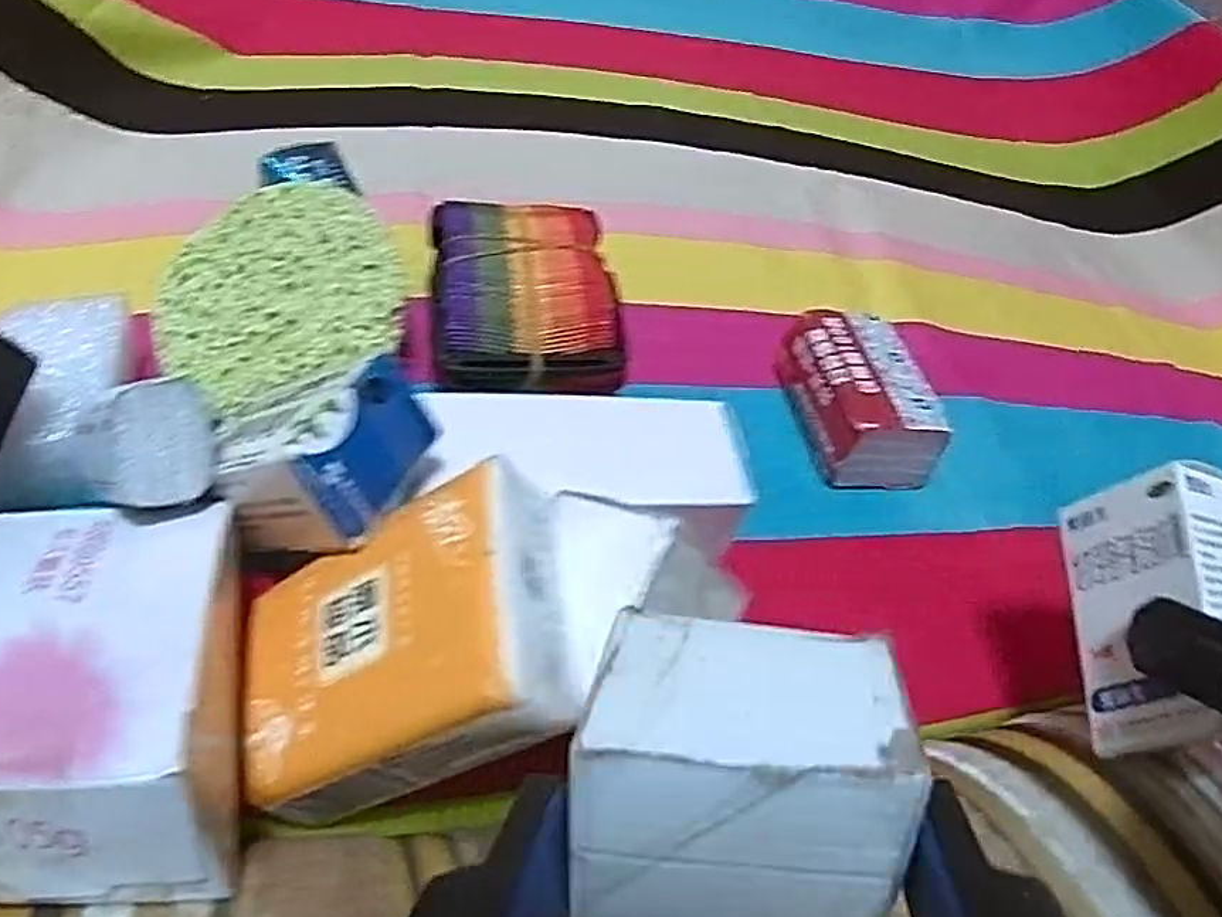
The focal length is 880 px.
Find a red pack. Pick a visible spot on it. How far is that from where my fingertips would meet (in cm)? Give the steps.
Where the fingertips would meet: pixel (735, 808), depth ≈ 13.1 cm
Red pack: pixel (861, 394), depth ≈ 27.2 cm
Ahead = object depth - fingertip depth = 27.2 - 13.1 = 14.1 cm
Right of the fingertips ≈ 4.0 cm
Down from the fingertips ≈ -9.4 cm
Straight-line distance = √(ahead² + right² + down²) = √(14.1² + 4.0² + (-9.4)²) = 17.4 cm
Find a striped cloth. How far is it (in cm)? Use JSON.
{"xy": [584, 14], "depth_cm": 44.7}
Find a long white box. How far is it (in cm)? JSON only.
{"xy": [584, 444], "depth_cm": 20.7}
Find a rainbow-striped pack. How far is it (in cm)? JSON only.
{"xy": [523, 295], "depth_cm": 24.1}
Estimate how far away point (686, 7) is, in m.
0.479
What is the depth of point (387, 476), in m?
0.167
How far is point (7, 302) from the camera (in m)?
0.211
